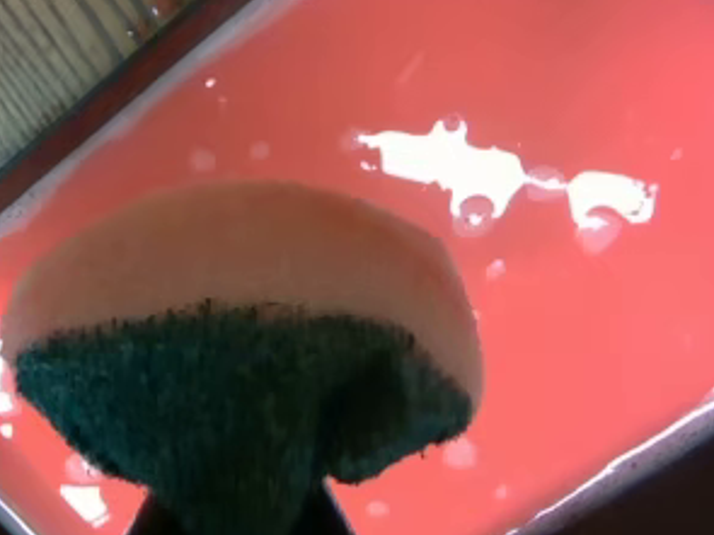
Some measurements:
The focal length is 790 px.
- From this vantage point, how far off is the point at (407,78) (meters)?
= 0.205
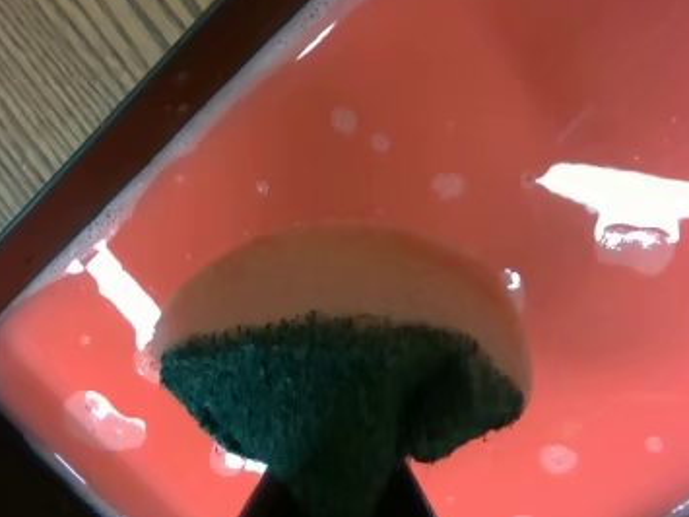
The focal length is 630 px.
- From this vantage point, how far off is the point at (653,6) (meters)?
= 0.142
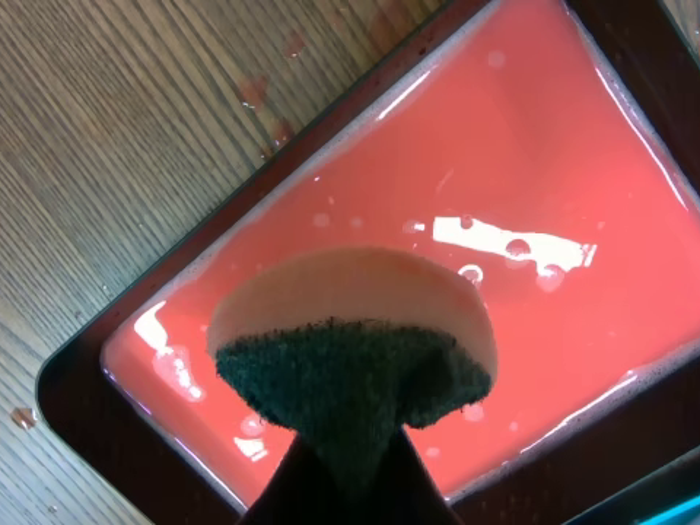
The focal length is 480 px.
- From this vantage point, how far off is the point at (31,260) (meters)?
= 0.222
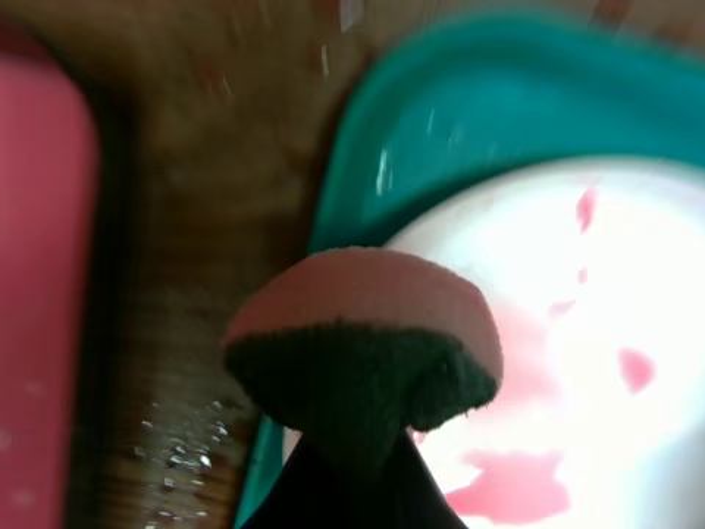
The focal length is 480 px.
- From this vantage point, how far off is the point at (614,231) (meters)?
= 0.154
